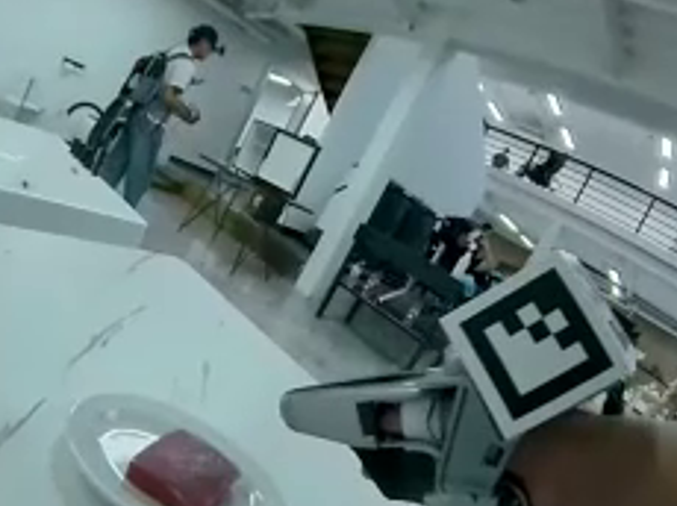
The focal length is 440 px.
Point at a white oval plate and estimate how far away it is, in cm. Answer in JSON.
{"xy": [107, 428], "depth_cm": 32.3}
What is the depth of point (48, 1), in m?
3.945
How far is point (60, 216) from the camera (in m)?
1.407
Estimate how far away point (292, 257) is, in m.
4.637
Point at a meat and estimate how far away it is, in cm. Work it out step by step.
Location: (181, 469)
Endpoints: (144, 447), (224, 502)
Size in the image = √((224 − 144)² + (502 − 447)²) = 97 px
Real size ≈ 7.0 cm
Distance from the camera = focal length × real size / size in the image = 440 × 7.0 / 97 = 31.8 cm
